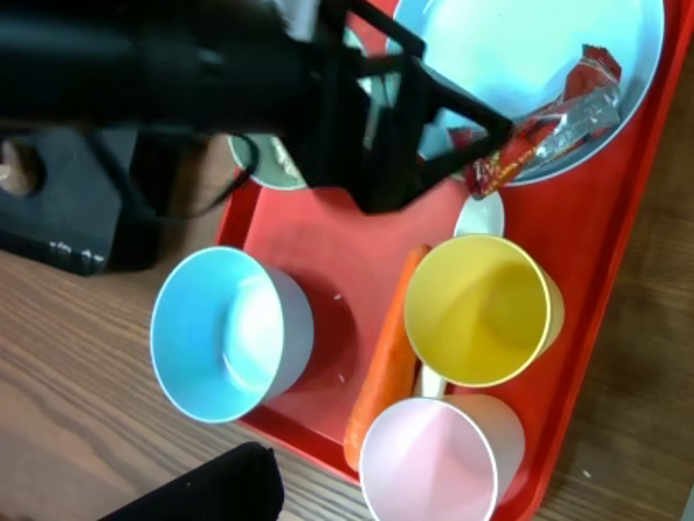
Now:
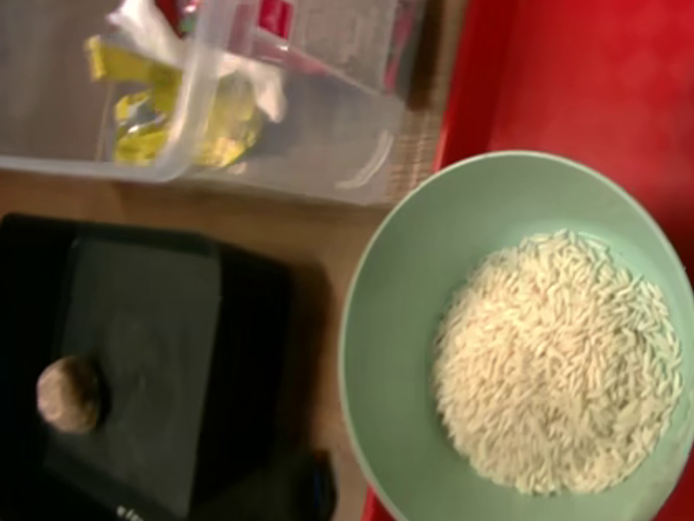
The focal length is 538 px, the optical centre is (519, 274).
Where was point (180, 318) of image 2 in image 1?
hidden
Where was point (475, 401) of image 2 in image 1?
hidden
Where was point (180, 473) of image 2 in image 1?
[103, 212]
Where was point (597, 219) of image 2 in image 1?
hidden
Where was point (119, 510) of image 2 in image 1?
[51, 243]
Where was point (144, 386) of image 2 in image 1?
[76, 161]
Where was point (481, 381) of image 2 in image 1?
hidden
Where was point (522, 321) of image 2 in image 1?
hidden
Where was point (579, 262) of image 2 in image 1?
hidden
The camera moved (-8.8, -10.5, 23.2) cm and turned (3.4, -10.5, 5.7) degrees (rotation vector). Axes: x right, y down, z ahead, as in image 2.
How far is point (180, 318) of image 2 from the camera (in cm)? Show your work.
In image 1: hidden, so can't triangulate
Estimated depth ≈ 31.2 cm
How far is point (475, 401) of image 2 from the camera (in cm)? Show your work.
In image 1: hidden, so can't triangulate
Estimated depth ≈ 18.7 cm
